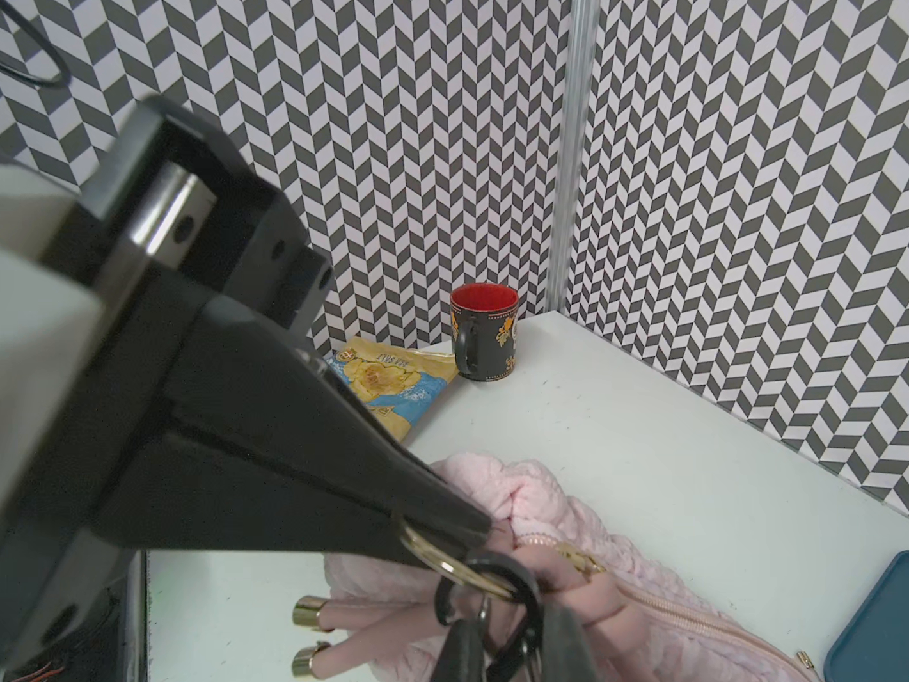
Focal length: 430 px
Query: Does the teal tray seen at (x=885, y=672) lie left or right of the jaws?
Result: right
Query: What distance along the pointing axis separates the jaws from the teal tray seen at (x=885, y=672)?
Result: approx. 14.8 cm
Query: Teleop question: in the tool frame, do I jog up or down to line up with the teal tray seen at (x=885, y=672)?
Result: down
